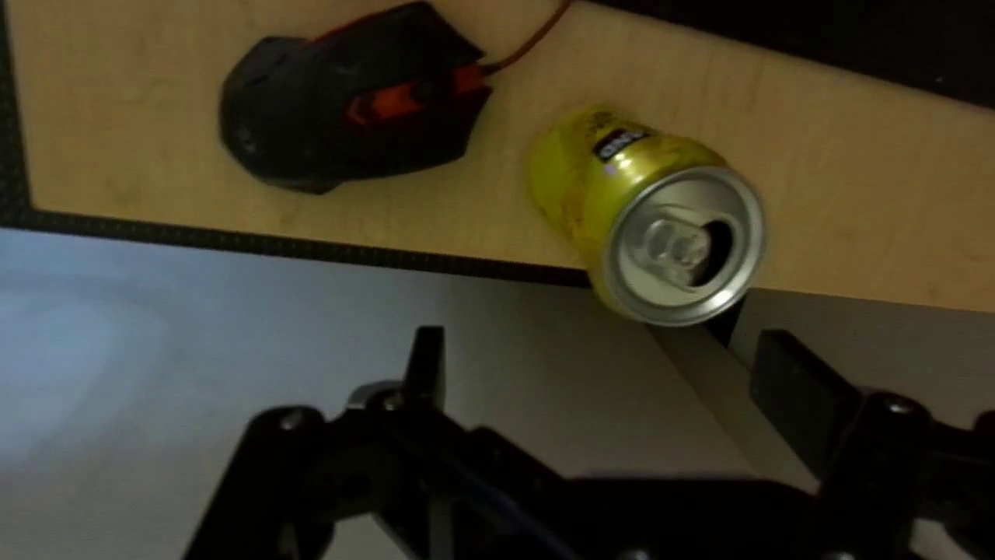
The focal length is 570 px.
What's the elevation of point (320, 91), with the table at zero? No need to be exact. 35 mm.
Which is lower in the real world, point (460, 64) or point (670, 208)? Point (460, 64).
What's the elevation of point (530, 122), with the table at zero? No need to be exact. 0 mm.
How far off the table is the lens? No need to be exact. 270 mm.
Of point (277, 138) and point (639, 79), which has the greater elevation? Point (277, 138).
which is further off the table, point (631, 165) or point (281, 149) Point (631, 165).
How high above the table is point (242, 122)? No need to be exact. 26 mm.
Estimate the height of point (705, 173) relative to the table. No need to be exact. 120 mm.
